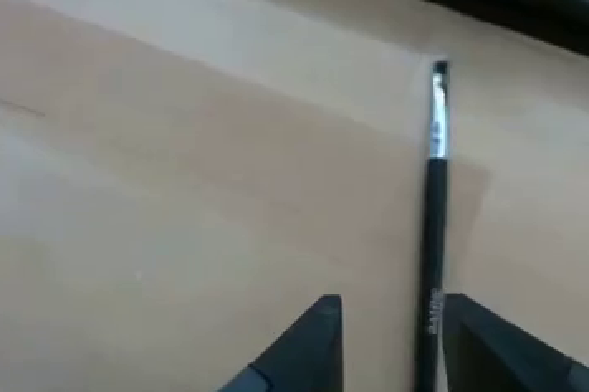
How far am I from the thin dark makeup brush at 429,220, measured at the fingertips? approx. 48 millimetres
